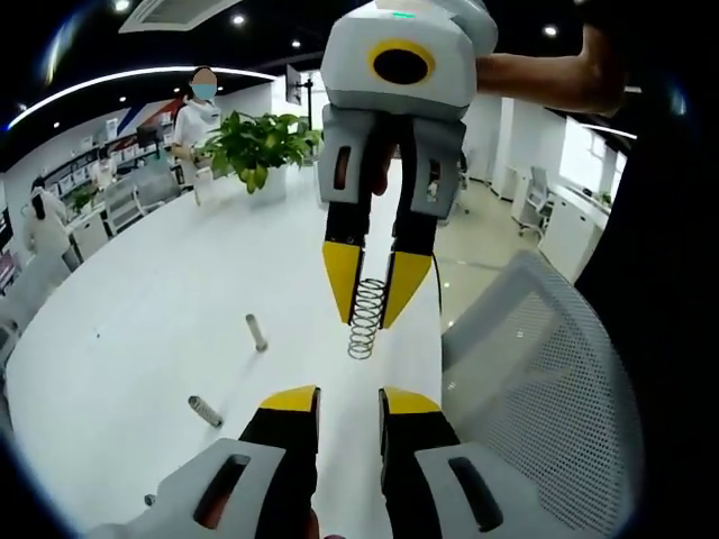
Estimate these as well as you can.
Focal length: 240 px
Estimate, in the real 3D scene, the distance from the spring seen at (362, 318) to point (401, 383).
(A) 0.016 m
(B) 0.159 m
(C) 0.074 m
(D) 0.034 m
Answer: B
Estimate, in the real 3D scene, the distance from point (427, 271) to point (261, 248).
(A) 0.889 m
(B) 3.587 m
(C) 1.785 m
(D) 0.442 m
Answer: D
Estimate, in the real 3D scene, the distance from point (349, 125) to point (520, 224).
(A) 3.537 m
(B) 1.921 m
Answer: A
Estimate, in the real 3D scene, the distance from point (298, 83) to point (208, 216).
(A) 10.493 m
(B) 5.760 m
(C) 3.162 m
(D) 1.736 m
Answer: D
